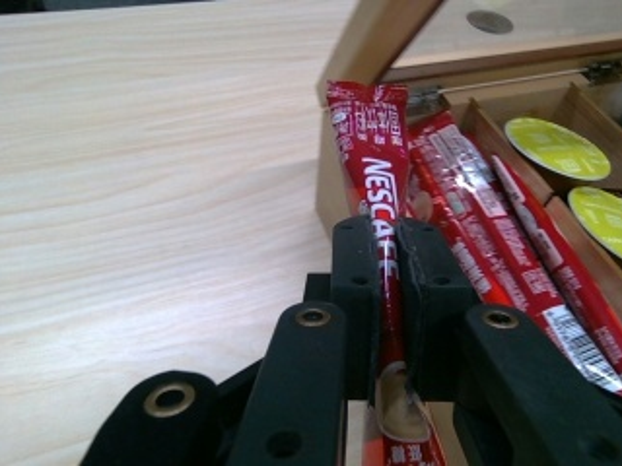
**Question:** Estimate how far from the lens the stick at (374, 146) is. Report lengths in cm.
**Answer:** 10.5

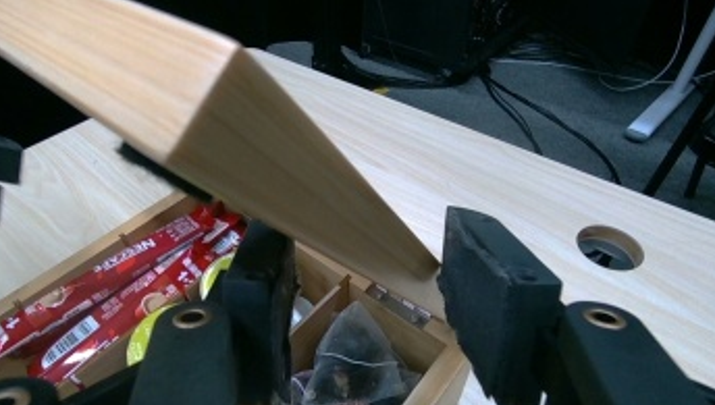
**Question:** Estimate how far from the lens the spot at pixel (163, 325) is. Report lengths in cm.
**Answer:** 6.5

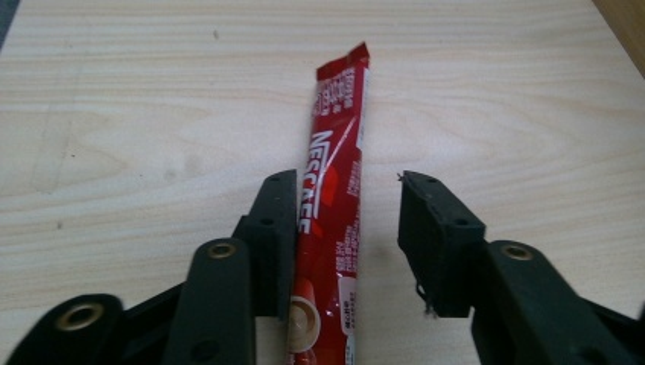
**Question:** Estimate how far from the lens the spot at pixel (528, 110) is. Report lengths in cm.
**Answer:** 14.5

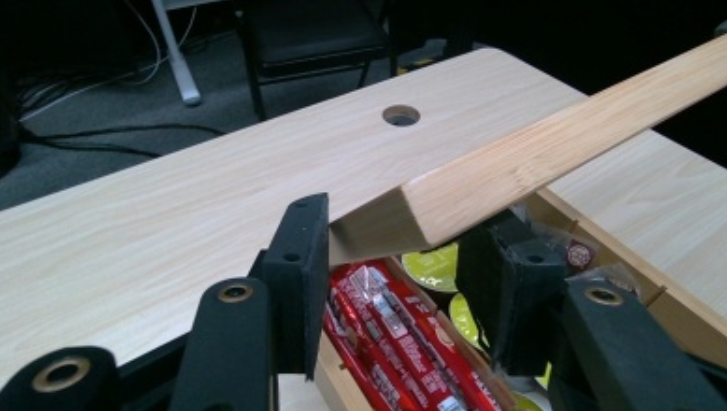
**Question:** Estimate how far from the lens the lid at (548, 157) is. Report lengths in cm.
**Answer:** 7.9

